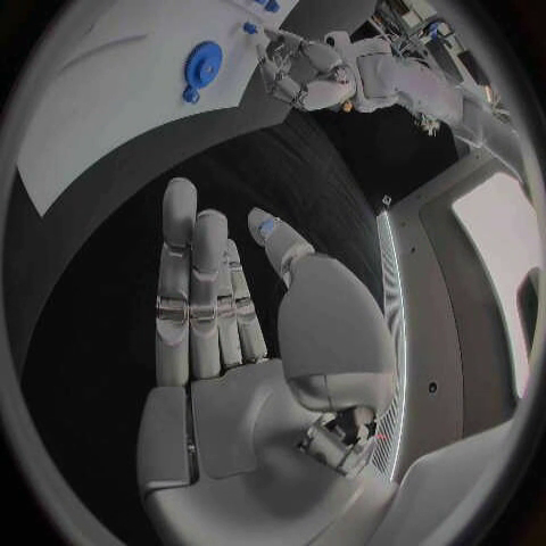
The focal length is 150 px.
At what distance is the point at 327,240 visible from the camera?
1.033 metres

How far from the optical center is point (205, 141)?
283 mm

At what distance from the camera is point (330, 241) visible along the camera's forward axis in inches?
41.76
